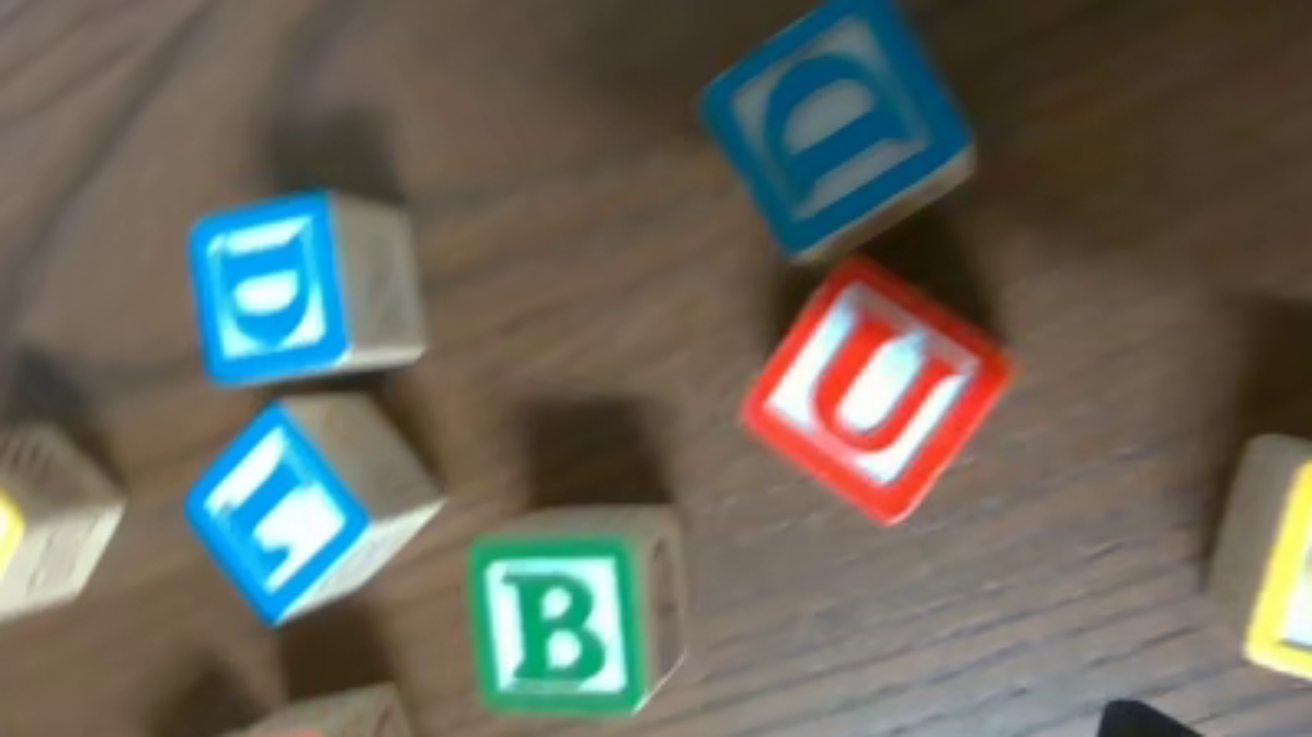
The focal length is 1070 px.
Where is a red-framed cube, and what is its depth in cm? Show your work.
Pixel: (886, 376)
Edge pixels: (816, 474), (935, 305)
Span in the image = sqrt((935 - 816)**2 + (474 - 305)**2) = 207 px
True span ~ 3.0 cm
Distance from the camera = focal length * true span / span in the image = 1070 * 3.0 / 207 = 15.5 cm
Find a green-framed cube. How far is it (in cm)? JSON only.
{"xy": [580, 570], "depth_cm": 17.7}
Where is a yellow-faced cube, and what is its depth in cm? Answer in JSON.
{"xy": [8, 511], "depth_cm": 21.8}
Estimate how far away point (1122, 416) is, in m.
0.17
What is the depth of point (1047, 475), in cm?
18.0
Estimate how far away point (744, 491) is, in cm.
19.7
